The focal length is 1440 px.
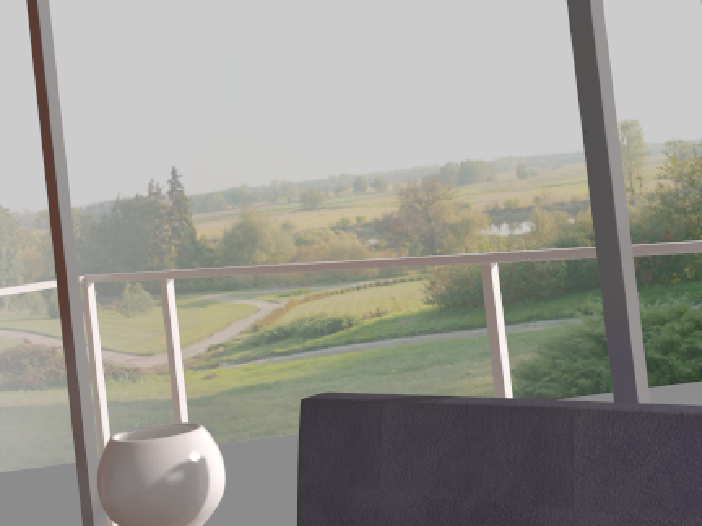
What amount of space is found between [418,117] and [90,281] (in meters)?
16.8

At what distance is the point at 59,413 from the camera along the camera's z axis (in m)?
21.2

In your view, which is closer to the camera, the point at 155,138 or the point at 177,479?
the point at 177,479

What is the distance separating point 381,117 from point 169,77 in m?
3.19

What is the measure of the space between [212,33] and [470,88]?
155 inches

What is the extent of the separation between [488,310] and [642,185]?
18639 mm

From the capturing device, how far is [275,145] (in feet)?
69.8

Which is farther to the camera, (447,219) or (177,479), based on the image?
(447,219)

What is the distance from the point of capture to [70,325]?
12.1ft

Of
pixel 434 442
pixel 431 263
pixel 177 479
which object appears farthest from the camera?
pixel 431 263

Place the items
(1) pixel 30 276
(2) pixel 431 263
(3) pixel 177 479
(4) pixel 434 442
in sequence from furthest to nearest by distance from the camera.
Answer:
1. (1) pixel 30 276
2. (2) pixel 431 263
3. (3) pixel 177 479
4. (4) pixel 434 442

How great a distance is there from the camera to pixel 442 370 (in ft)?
71.1

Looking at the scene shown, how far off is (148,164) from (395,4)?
173 inches

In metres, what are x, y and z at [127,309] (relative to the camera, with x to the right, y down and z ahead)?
(-3.26, 0.67, 21.18)

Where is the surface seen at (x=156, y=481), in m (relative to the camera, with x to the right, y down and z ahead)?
(-0.33, 0.37, 2.47)

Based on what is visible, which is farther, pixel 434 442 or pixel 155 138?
pixel 155 138

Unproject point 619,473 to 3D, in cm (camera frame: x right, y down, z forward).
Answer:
(36, 28, 197)

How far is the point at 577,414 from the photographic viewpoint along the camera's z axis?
6.63ft

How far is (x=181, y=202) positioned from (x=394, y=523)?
19142mm

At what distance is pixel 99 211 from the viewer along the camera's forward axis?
21.1 meters

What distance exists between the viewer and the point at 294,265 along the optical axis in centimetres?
415

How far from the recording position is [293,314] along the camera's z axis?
2141 cm

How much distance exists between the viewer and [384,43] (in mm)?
21351
